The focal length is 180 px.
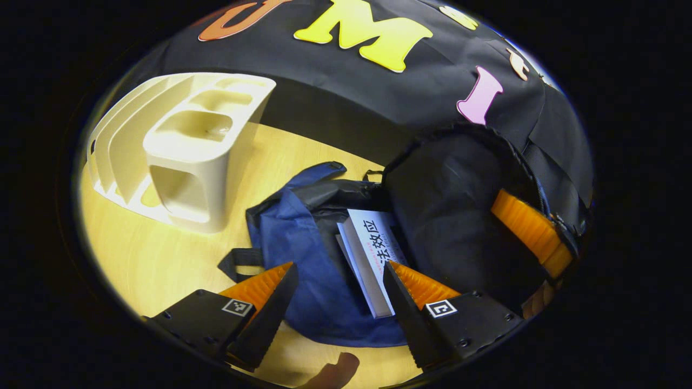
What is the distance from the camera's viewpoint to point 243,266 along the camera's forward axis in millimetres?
170

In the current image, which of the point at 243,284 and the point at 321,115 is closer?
the point at 243,284

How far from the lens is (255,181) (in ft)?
0.94

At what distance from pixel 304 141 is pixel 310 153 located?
0.199ft

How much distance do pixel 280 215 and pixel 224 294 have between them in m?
0.15

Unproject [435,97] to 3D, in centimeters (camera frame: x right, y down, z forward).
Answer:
(27.4, -34.2, 38.2)

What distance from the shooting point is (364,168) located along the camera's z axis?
540 millimetres

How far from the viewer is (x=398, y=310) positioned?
0.09 meters

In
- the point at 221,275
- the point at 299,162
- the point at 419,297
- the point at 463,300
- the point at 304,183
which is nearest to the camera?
the point at 463,300

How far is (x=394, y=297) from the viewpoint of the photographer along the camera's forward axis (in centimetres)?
10.2

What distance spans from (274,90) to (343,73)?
0.20 metres

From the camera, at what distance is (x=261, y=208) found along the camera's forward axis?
0.724 feet

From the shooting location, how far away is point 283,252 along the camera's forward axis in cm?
19.6

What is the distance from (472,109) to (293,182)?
0.60 meters

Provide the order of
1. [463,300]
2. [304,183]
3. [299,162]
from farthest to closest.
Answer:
[299,162]
[304,183]
[463,300]

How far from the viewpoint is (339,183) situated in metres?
0.30

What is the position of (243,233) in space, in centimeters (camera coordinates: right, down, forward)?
(-14.3, 5.8, 20.5)

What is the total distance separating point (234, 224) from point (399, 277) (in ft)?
0.73

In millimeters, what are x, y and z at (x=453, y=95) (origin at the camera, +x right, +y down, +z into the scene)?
(343, -364, 364)

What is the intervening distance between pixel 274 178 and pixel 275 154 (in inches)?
3.68

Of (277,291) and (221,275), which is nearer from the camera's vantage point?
(277,291)

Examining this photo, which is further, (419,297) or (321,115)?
(321,115)

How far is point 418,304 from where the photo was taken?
7.5 centimetres
